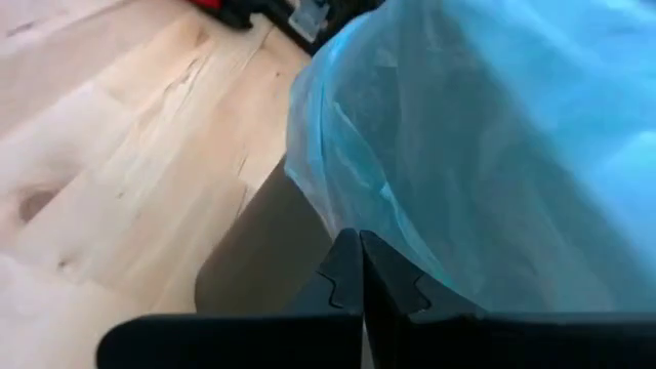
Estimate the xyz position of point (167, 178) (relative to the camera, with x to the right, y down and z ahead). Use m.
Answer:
(-0.134, -0.007, 0.272)

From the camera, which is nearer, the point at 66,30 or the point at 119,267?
the point at 119,267

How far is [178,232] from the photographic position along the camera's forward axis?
10.06 inches

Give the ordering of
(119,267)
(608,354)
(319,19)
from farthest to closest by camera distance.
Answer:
1. (319,19)
2. (119,267)
3. (608,354)

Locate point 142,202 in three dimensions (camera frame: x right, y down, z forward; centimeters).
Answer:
(-14.1, 1.1, 24.8)

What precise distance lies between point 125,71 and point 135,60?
0.067 feet

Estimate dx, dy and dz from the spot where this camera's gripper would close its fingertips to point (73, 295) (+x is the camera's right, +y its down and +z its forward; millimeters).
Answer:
(-161, 44, 83)

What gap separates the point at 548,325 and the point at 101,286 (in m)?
0.242

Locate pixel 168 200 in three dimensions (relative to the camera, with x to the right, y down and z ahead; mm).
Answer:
(-129, 10, 263)

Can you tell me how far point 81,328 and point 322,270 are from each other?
0.191m

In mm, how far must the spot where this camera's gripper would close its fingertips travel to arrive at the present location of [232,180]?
233

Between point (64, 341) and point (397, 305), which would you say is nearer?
point (397, 305)

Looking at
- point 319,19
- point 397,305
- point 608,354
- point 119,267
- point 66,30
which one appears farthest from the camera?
point 319,19

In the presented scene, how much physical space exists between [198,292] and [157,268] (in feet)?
0.109

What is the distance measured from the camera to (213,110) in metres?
0.348

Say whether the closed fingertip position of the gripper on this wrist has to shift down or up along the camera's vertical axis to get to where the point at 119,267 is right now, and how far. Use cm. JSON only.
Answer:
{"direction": "down", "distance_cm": 3.3}

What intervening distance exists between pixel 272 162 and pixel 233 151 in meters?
0.047

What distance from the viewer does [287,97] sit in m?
0.453

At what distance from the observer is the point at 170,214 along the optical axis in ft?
0.848

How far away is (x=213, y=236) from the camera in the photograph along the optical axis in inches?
10.78

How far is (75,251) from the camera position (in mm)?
204

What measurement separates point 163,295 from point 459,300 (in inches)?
8.68

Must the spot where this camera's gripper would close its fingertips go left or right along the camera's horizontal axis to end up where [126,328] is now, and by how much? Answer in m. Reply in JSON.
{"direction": "left", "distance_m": 0.031}

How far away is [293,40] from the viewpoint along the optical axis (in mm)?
545

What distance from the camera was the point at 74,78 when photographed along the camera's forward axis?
0.261m

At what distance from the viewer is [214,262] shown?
0.231m

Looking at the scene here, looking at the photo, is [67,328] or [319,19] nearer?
[67,328]
